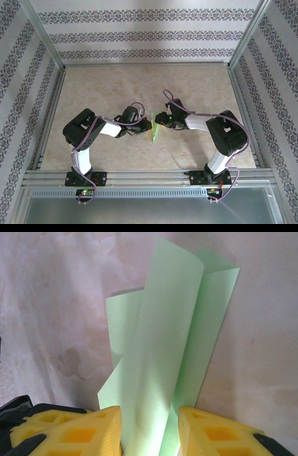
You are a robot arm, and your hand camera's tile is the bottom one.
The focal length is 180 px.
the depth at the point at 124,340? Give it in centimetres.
It's about 11.4 cm away.
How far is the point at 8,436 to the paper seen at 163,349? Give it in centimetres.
About 10.4 cm.
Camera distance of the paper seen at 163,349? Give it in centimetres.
About 8.5 cm from the camera.
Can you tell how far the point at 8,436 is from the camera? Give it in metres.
The depth is 0.106 m.
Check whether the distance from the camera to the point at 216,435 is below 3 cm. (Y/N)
N
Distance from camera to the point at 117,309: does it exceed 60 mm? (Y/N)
Y
